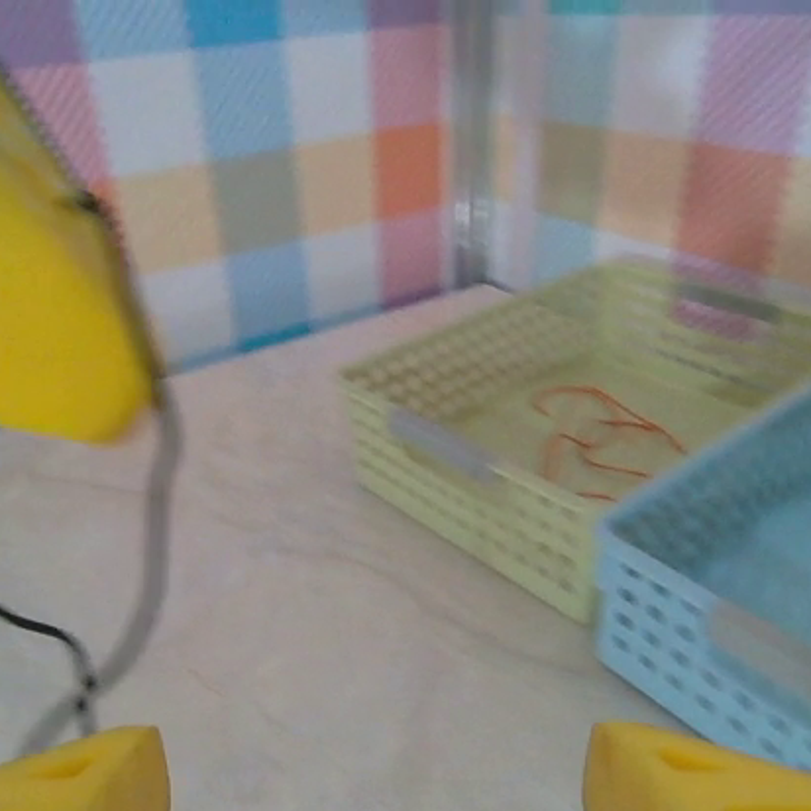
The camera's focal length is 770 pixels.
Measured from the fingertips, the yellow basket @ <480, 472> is 0.303 m away.
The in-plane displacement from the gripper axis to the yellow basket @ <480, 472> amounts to 0.056 m right and 0.098 m down.
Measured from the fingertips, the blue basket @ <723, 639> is 0.234 m away.
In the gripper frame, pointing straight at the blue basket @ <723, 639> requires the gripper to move down.
